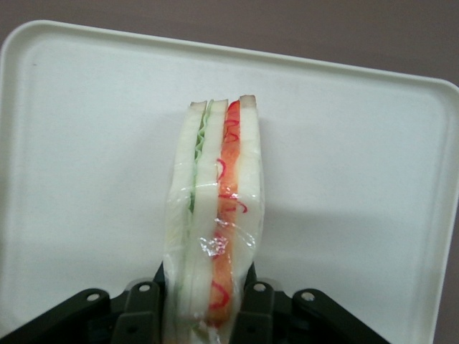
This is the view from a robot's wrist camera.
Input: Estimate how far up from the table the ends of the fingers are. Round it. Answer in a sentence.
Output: The drop is 7 centimeters.
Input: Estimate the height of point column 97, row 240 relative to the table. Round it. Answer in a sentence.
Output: Its height is 0 centimeters.
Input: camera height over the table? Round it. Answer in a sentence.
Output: It's 23 centimeters up.
